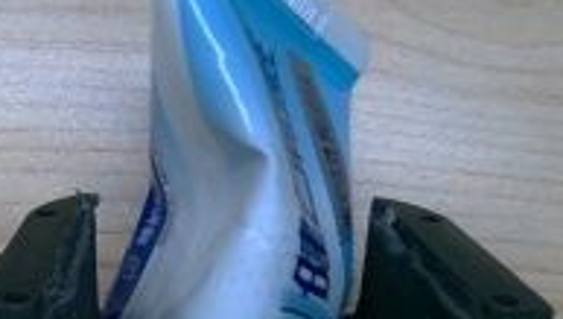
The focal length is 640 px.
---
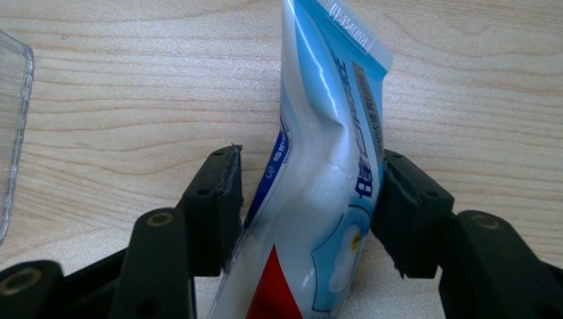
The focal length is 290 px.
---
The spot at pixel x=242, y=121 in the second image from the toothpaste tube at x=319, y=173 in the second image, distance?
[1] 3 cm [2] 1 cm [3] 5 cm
3
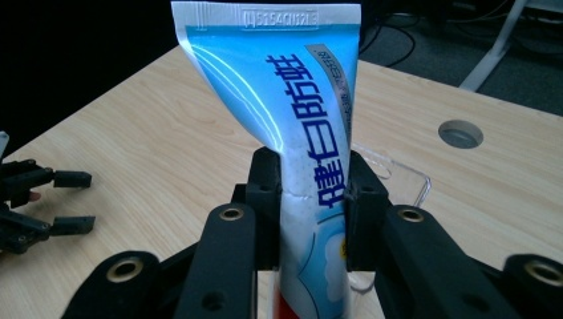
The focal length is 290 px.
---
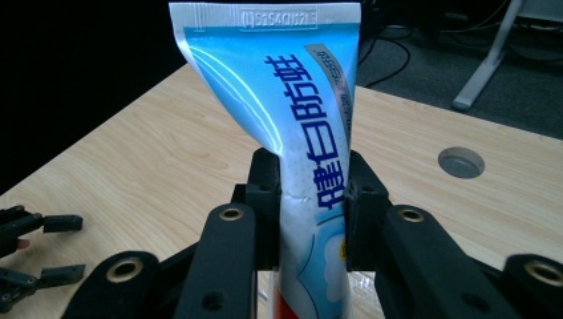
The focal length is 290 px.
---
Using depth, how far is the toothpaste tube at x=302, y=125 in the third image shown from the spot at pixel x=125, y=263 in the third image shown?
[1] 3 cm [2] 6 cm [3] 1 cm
2
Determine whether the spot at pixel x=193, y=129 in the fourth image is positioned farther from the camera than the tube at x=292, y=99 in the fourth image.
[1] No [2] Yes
2
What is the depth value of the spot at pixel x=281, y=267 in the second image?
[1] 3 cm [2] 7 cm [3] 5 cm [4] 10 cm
2
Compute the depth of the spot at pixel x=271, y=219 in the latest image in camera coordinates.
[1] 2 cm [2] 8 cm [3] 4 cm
2
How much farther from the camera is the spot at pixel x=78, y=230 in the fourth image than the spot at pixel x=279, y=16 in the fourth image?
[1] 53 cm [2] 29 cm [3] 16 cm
2
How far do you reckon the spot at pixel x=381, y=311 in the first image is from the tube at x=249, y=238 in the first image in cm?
3 cm.
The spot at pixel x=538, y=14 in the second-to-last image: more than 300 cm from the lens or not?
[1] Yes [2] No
2
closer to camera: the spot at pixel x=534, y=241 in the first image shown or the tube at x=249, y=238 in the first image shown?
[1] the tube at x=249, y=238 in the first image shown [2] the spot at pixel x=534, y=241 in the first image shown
1
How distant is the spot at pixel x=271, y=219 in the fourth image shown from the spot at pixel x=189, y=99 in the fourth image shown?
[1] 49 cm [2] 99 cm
1
